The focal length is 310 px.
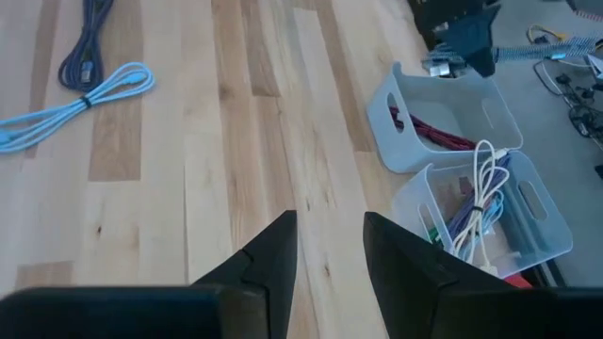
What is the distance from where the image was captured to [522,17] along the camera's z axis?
9.298ft

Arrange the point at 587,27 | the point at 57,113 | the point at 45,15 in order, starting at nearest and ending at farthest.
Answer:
the point at 57,113 < the point at 45,15 < the point at 587,27

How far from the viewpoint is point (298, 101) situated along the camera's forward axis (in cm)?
42.4

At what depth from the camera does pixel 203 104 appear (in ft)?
1.22

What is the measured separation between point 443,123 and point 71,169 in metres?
0.50

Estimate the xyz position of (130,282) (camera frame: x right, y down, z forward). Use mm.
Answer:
(-154, 97, 274)

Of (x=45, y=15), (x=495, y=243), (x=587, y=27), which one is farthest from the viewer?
(x=587, y=27)

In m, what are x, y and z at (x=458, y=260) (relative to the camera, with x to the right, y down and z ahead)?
(0.036, 0.020, 0.070)

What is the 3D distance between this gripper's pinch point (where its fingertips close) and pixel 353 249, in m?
0.26

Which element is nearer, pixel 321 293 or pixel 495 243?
pixel 321 293

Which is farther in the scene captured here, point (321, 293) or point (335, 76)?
point (335, 76)

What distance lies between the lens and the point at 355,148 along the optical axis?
1.386 ft

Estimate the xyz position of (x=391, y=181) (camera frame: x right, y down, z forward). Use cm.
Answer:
(12.0, 1.1, 42.0)

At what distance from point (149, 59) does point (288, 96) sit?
177 millimetres

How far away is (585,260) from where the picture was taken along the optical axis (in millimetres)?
1704

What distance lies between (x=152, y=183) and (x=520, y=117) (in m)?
2.47

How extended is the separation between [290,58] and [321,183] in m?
0.20

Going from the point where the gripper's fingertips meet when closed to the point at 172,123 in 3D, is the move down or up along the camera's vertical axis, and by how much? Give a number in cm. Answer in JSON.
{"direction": "up", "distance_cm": 7.4}

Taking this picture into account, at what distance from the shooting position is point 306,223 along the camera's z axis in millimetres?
353

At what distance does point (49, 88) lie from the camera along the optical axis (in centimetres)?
32.0

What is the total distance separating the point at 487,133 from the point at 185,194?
435 mm

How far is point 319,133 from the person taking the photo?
413 millimetres

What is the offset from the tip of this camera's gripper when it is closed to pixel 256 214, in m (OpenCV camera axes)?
(-0.061, 0.027, 0.229)

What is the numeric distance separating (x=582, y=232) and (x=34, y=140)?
2462mm

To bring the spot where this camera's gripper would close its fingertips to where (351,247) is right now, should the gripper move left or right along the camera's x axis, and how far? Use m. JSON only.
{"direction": "right", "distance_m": 0.046}

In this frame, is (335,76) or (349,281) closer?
(349,281)

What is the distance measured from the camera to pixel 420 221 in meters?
0.35
